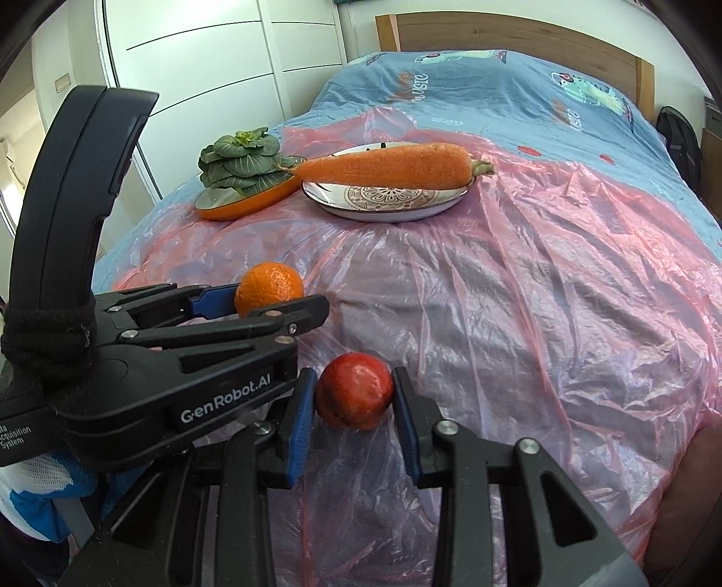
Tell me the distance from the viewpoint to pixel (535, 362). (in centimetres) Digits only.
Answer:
11.5
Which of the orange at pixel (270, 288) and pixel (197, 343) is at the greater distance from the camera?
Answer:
orange at pixel (270, 288)
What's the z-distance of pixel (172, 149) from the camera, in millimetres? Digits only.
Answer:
685
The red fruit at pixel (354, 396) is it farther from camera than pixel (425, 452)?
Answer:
yep
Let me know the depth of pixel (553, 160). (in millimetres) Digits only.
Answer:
302
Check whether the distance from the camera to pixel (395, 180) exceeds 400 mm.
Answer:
nope
